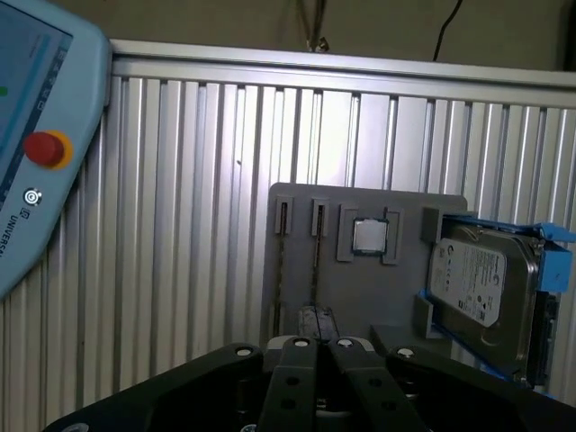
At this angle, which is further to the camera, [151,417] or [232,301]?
[232,301]

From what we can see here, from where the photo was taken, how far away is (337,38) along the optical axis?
1.052 m

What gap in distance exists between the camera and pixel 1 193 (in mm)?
341

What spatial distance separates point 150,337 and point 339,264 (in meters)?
0.220

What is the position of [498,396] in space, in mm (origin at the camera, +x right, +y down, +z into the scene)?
(54, 45, 91)

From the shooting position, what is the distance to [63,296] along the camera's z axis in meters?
0.384

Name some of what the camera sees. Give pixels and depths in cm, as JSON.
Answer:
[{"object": "ram", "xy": [315, 262], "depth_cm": 36.6}, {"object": "grey holder", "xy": [361, 288], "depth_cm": 37.3}, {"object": "teach pendant", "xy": [35, 152], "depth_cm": 31.4}]

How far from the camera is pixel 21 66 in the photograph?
328mm

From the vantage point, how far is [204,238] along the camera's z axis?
1.236ft

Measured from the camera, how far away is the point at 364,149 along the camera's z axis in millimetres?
370

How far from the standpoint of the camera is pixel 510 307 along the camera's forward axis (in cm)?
24.3

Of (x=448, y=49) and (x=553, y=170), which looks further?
(x=448, y=49)

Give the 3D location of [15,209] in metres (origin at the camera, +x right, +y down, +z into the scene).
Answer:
(-0.263, -0.011, 0.339)

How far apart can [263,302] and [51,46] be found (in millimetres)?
319

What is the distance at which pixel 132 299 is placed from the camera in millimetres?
382

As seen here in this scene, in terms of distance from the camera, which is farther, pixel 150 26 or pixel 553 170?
pixel 150 26

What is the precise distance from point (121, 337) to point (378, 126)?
355 mm

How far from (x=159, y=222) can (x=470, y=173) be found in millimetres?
332
